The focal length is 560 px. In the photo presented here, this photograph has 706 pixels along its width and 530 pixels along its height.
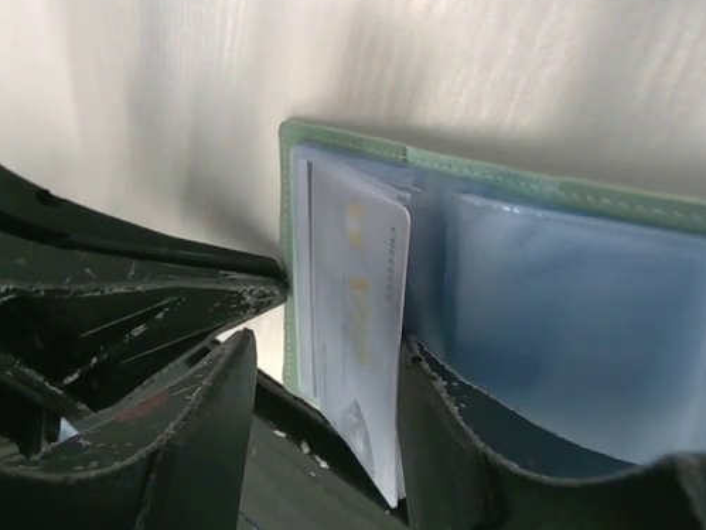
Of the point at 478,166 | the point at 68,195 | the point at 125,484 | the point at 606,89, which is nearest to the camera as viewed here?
the point at 125,484

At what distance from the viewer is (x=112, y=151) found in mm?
243

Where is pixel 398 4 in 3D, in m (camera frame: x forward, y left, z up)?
(0.150, -0.012, 0.070)

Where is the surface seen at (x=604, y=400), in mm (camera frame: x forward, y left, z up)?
(149, -67, -36)

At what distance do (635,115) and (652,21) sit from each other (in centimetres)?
2.0

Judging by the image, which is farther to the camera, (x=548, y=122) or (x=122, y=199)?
(x=122, y=199)

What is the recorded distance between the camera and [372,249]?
0.498 ft

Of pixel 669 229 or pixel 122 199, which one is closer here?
pixel 669 229

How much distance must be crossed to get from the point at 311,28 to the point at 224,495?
13.2 cm

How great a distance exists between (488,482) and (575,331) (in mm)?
94

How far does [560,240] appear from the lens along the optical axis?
5.57 inches

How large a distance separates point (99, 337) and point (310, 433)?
0.305 ft

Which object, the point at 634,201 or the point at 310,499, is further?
the point at 310,499

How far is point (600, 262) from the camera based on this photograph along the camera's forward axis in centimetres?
13.8

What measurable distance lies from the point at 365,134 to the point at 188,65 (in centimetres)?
7.9

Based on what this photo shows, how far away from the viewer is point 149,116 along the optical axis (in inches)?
8.74

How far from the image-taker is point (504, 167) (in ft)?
0.481

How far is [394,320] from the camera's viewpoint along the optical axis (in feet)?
0.495

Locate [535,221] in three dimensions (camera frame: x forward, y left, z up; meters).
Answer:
(0.143, -0.047, 0.011)

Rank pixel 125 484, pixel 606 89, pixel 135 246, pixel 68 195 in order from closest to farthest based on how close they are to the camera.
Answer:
pixel 125 484, pixel 606 89, pixel 135 246, pixel 68 195

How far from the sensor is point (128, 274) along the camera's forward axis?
0.544ft

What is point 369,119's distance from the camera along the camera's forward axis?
166mm

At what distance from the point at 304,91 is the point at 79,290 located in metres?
0.091
